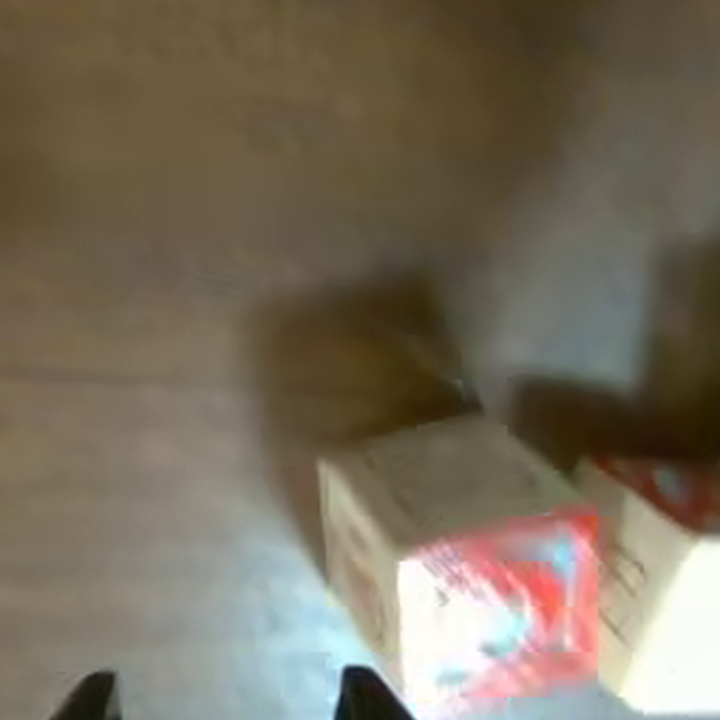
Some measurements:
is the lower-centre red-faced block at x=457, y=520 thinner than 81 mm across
yes
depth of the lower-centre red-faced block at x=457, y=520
126 mm
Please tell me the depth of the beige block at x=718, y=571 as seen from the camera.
138 mm
